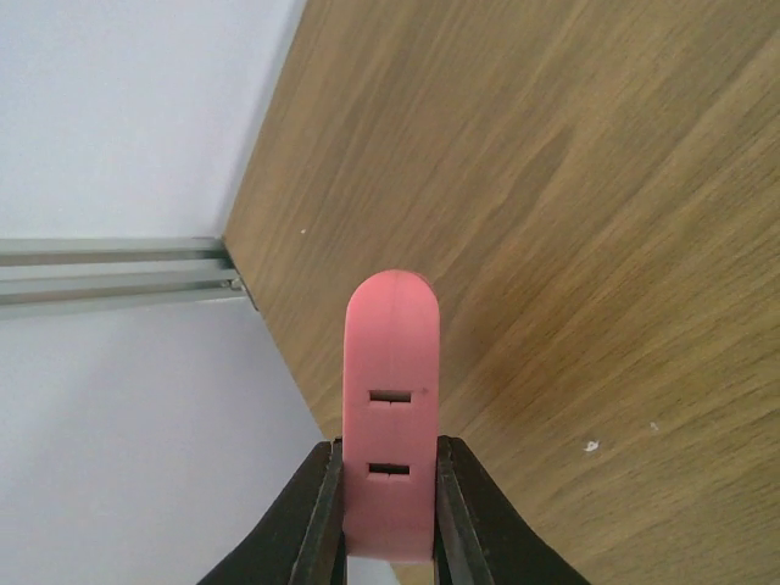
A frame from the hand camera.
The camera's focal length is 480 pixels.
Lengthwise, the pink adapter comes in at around 5.0cm.
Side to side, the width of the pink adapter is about 1.6cm.
